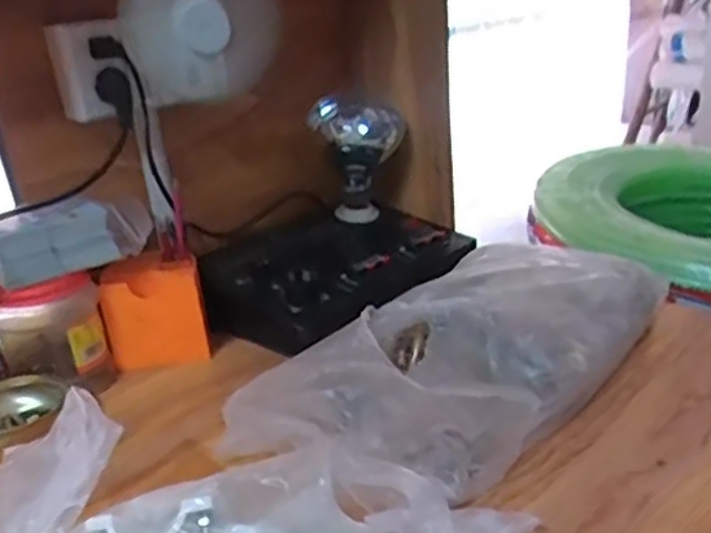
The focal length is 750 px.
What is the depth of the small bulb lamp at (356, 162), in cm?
96.0
